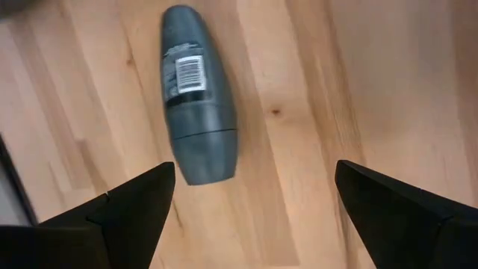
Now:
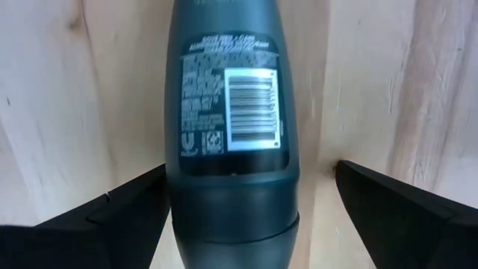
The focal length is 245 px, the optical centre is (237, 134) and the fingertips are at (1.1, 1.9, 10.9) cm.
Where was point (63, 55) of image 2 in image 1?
[126, 77]
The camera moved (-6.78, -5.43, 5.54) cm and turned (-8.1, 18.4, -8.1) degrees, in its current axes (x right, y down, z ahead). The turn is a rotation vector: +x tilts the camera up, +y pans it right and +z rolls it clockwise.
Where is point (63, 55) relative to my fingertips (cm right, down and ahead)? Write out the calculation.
Match in image 1: (126, 77)
Lens distortion: small
Corrected for the turn = (126, 77) rotated by (8.1, -18.4, 8.1) degrees = (16, -7)
Shift in y = -7 - 55 = -62 px
Pixels from centre = -7 - 134 = -141 px
Depth = (focal length · move down - pixels from centre · move ahead) / shift = (245 · (-5.43) - (-141) · 5.54) / (-62) = (-1330.35 - (-781.14)) / (-62) = -549.21 / (-62) = 8.9 cm
Right of the camera = (x - centre x) · depth / focal length = (63 - 237) · 8.9 / 245 = -6.3 cm
Down from the camera = (y - centre y) · depth / focal length = (55 - 134) · 8.9 / 245 = -2.9 cm
From the fingertips = (right, down, depth) - fingertips = (-6.3, -2.9, 8.9) - (1.1, 1.9, 10.9) = (-7.4, -4.8, -2.0) cm
Between the fingers? no
